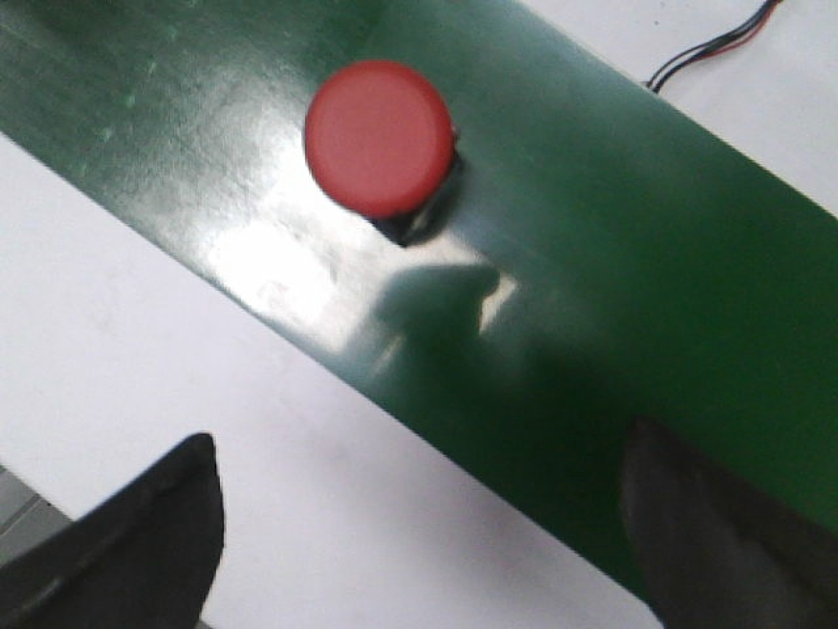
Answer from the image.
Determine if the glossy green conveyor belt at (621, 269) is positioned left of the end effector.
No.
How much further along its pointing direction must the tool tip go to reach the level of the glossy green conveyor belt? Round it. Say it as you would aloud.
Twelve centimetres.
